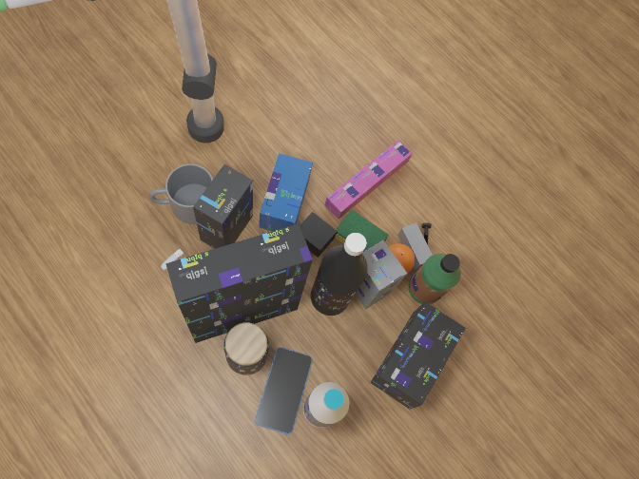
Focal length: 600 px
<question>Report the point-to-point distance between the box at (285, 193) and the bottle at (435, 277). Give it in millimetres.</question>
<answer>317mm.</answer>
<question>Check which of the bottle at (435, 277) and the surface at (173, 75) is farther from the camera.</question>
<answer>The surface at (173, 75).</answer>
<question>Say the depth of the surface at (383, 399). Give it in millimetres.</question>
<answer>1102mm.</answer>
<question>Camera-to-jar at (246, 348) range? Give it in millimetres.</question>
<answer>995mm.</answer>
